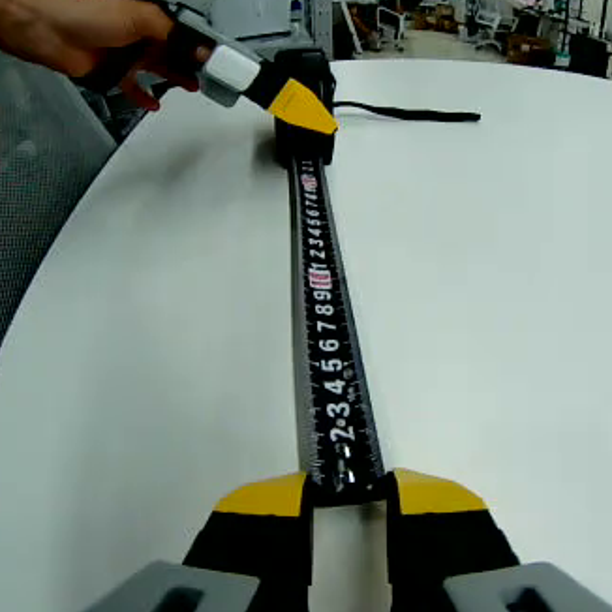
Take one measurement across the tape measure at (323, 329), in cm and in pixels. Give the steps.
Real size ≈ 2.5 cm
Edge pixels: (295, 335), (354, 323)
Size in the image = √((354 - 295)² + (335 - 323)²) = 60 px
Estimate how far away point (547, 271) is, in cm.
19.8
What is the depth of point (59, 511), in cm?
10.4
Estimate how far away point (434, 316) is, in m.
0.177
